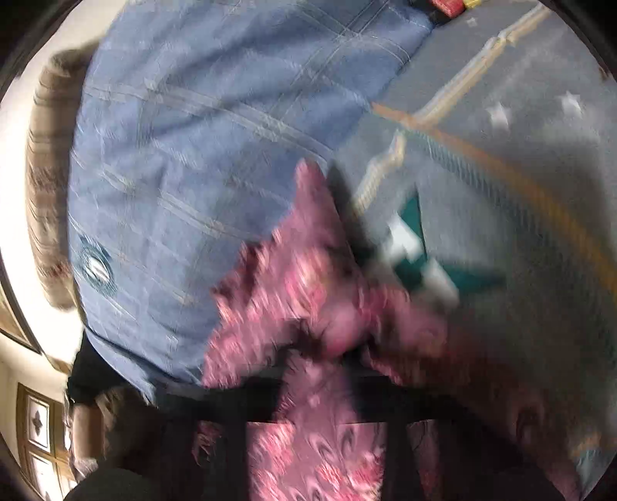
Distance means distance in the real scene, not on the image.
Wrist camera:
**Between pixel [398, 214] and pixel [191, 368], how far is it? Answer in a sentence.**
The 3D distance between pixel [191, 368] and pixel [398, 214] comes to 56.1 cm.

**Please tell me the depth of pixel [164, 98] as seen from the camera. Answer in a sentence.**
In camera coordinates, pixel [164, 98] has a depth of 19.1 cm.

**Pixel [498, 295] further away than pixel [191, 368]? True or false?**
False.

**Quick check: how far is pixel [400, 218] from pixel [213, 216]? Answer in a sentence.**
A string stretched from pixel [400, 218] to pixel [213, 216] would measure 23.5 cm.

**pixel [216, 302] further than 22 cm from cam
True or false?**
True.

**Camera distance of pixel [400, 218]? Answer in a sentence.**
Pixel [400, 218] lies at roughly 14.0 cm from the camera.

